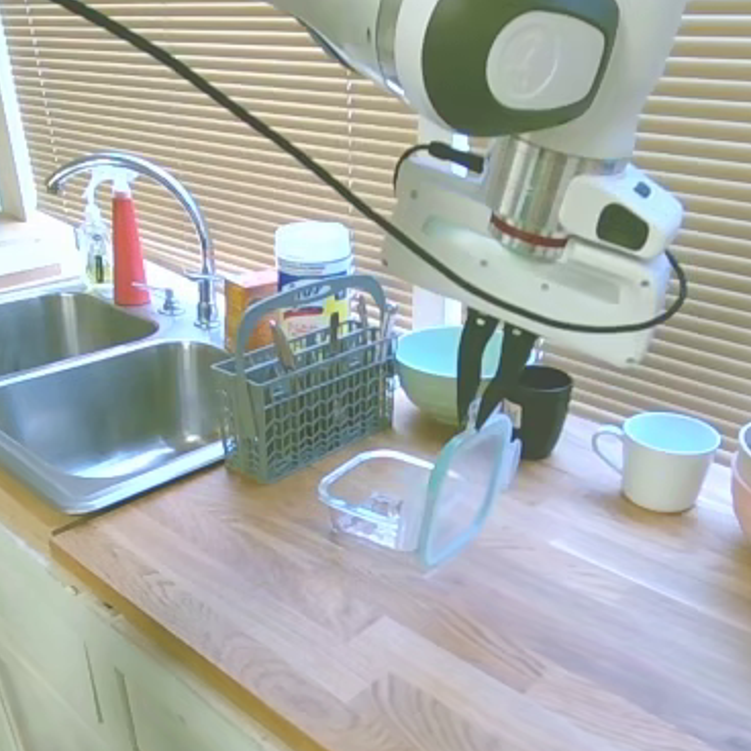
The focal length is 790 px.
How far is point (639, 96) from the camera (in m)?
0.45
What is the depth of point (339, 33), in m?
0.45
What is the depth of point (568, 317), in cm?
52.7
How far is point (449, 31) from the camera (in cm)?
36.7
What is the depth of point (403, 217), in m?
0.55
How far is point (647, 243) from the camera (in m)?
0.47
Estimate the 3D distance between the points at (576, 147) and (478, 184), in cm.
8.6
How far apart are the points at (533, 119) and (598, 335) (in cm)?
16.1
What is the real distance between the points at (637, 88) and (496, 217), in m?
0.11
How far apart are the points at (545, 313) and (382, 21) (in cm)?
21.1
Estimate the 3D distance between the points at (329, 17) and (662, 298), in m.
0.25
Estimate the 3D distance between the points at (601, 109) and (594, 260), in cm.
9.0
